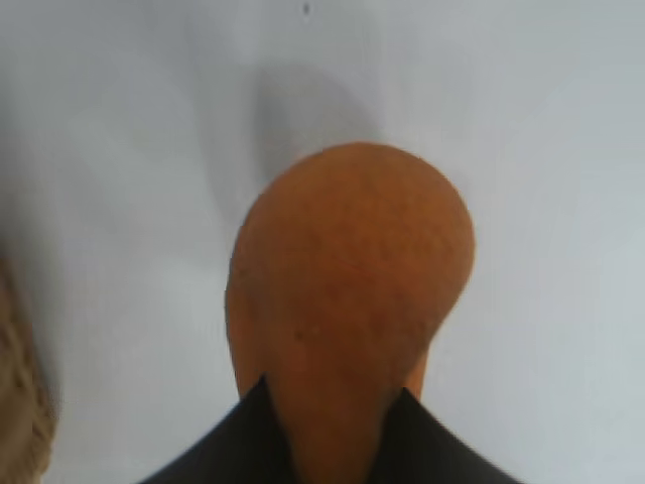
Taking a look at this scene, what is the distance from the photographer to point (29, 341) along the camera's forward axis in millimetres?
224

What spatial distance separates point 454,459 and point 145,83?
0.175 m

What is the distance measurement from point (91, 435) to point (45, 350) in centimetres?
4.4

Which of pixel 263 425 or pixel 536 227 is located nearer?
pixel 263 425

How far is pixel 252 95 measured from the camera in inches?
7.57

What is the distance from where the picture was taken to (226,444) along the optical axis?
2.87 inches

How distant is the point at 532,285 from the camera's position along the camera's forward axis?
195 mm

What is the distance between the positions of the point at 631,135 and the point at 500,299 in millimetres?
73

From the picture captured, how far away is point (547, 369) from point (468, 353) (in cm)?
3.0

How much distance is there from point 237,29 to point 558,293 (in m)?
0.153

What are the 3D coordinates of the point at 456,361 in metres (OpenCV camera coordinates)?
(0.052, 0.052, 0.206)

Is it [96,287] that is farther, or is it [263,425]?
[96,287]

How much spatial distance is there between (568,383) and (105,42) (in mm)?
219

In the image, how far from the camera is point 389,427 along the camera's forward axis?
0.258ft

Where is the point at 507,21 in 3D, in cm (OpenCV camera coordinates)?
(6.1, -7.0, 17.6)

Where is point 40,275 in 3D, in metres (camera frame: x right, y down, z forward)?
(-0.120, 0.019, 0.220)

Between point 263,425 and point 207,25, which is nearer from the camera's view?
point 263,425

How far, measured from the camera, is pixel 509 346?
0.661ft

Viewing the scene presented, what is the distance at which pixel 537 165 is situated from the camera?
0.608 ft

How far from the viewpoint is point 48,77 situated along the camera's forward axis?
20.1cm

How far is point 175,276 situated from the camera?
21.3 centimetres
